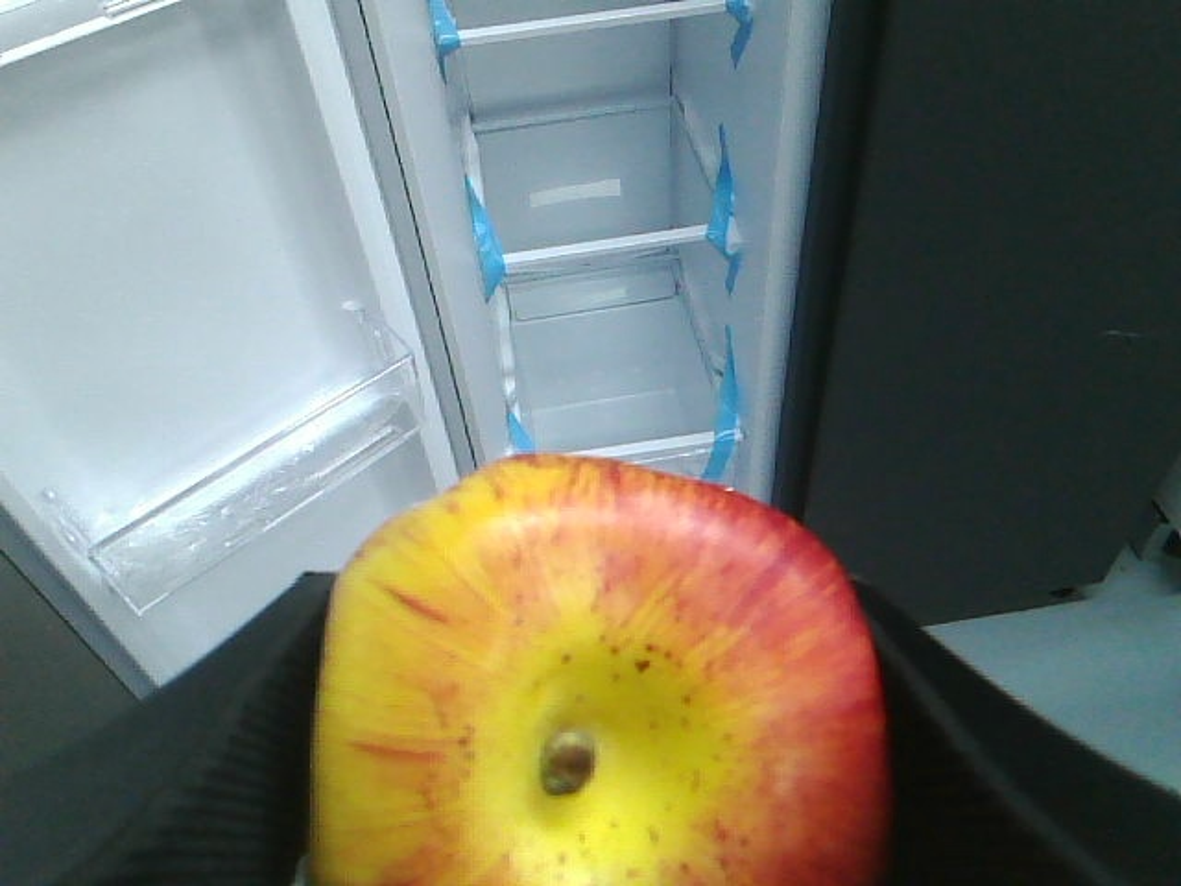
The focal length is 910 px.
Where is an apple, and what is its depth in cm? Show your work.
Position in the image: (600, 669)
Edges: (322, 670), (877, 670)
Size in pixels = 877 − 322 = 555 px
Physical size ≈ 5.8 cm
Depth = focal length × physical size / size in pixels = 910 × 5.8 / 555 = 9.5 cm
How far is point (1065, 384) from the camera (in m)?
1.00
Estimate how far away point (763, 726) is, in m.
0.09
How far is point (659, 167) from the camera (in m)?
1.34
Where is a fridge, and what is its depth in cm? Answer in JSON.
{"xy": [342, 253], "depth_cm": 70.4}
